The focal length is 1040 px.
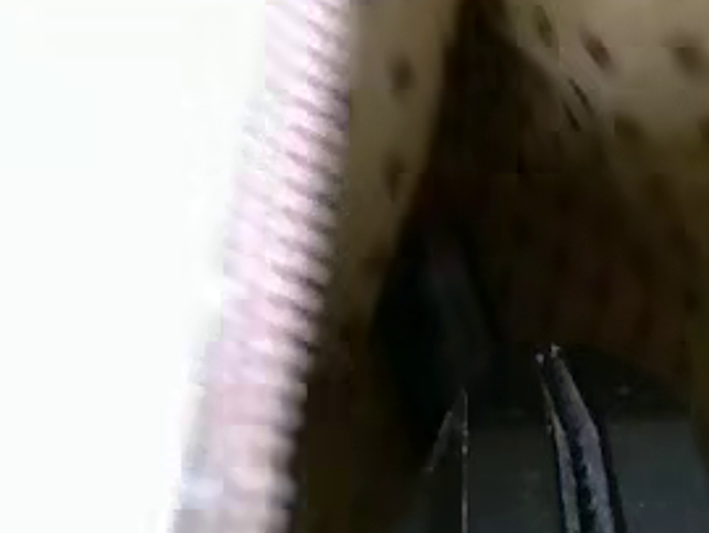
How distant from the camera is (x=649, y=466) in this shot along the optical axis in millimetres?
68

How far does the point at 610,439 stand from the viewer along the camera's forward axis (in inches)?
2.75

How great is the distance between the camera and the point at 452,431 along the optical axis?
73 millimetres

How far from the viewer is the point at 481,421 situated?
73 mm

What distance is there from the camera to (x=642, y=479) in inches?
2.63

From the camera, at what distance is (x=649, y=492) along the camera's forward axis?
2.59 inches
